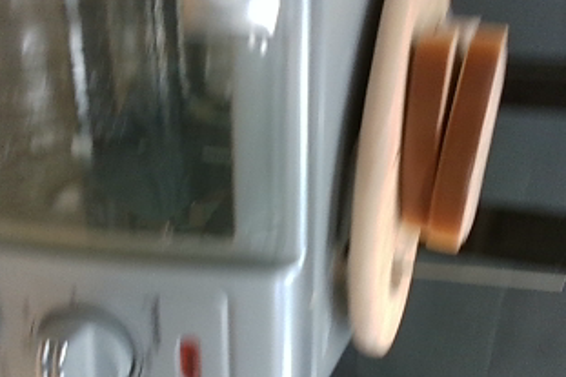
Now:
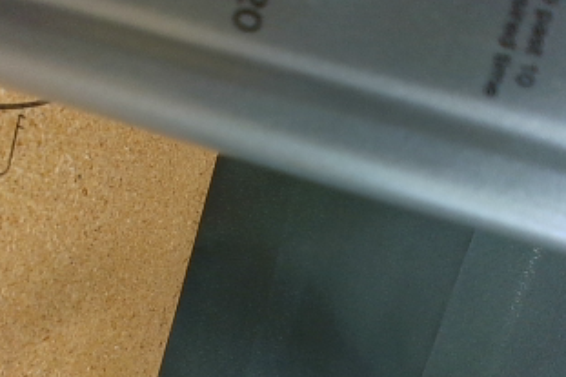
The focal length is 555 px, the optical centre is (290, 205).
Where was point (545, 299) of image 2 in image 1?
[423, 287]
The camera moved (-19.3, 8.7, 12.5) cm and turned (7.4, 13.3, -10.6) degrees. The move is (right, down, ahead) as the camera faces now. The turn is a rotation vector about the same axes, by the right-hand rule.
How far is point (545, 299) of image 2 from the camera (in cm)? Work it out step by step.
In image 1: (423, 287)
Lens distortion: small
Without the rotation = (423, 287) rotated by (-7.4, -13.3, 10.6) degrees = (270, 371)
Disparity in x = 270 − 545 = -275 px
Pixels from centre = 270 − 290 = -20 px
Depth = (focal length × move right − pixels from centre × move ahead) / disparity = (555 × (-19.3) − (-20) × 12.5) / (-275) = (-10711.5 − (-250)) / (-275) = -10461.5 / (-275) = 38.0 cm
